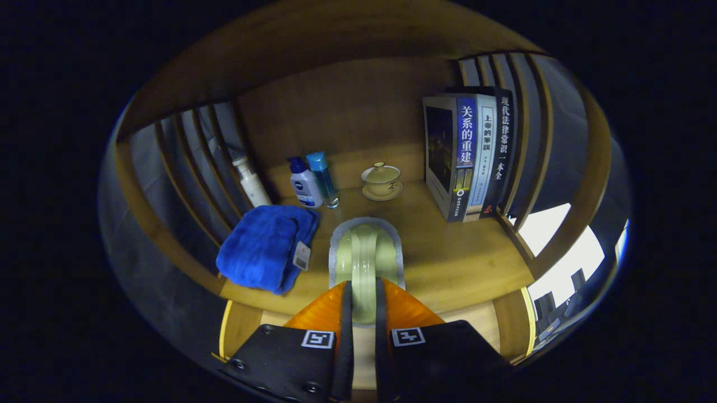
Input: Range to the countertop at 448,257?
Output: Measured from the camera, the countertop at 448,257 is 26.8 centimeters away.
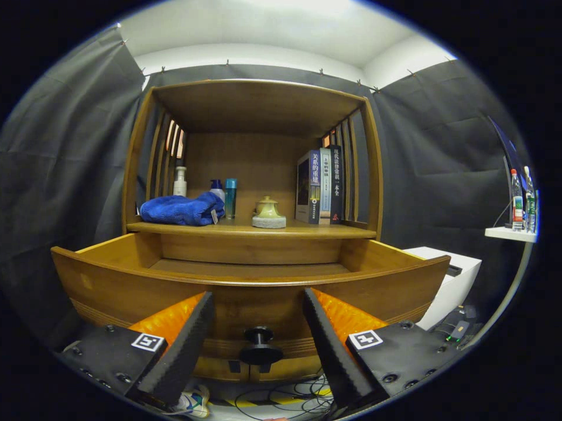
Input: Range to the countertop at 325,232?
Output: Measured from the camera, the countertop at 325,232 is 40.6 centimeters away.
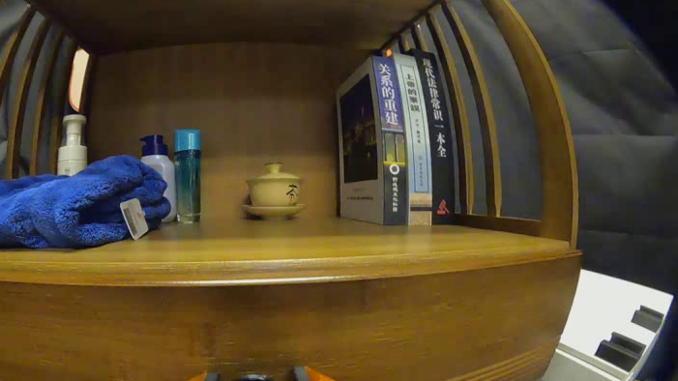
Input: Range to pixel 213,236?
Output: Measured from the camera, pixel 213,236 is 25.6 centimeters away.
